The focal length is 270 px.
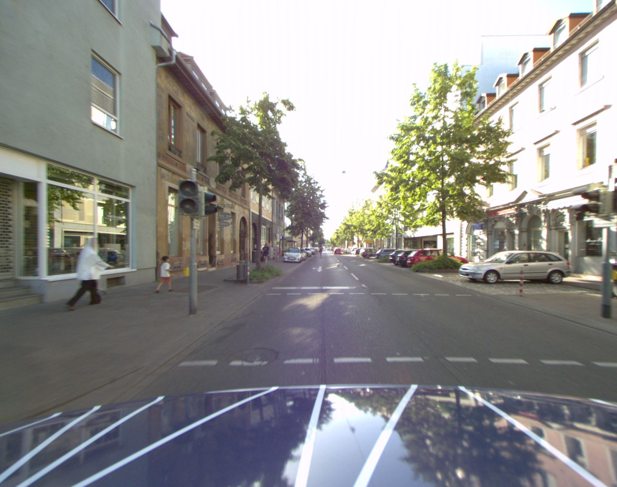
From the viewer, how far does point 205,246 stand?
14.9m

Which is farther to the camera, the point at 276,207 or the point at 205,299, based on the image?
the point at 276,207

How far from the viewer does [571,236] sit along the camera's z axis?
13248mm

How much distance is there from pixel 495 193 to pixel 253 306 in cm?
2006

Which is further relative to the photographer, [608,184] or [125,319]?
[608,184]

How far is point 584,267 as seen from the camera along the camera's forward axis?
12694mm

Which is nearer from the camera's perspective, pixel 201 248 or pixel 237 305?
pixel 237 305

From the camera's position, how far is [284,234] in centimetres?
4298

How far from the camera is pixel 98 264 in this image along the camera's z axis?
623 cm

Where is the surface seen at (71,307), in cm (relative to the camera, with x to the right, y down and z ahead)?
(-490, 134, 588)

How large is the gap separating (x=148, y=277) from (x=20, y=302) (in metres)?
3.72

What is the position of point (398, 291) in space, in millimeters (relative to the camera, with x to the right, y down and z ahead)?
(3450, 1836, 10048)

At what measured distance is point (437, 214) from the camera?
53.1 feet

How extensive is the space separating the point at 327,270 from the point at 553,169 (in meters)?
14.3

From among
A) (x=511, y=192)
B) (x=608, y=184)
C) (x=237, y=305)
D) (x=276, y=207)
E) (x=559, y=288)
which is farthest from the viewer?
(x=276, y=207)

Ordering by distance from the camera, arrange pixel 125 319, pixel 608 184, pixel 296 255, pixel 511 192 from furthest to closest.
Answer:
pixel 296 255 → pixel 511 192 → pixel 608 184 → pixel 125 319

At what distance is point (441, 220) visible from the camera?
17167mm

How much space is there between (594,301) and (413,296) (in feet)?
17.8

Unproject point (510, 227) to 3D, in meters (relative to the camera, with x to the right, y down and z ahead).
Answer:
(14.04, -1.11, 17.99)

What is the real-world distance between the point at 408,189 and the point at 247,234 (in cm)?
1327

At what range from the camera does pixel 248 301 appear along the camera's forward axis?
8.53 meters

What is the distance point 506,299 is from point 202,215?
30.8 ft

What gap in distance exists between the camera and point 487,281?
10852mm
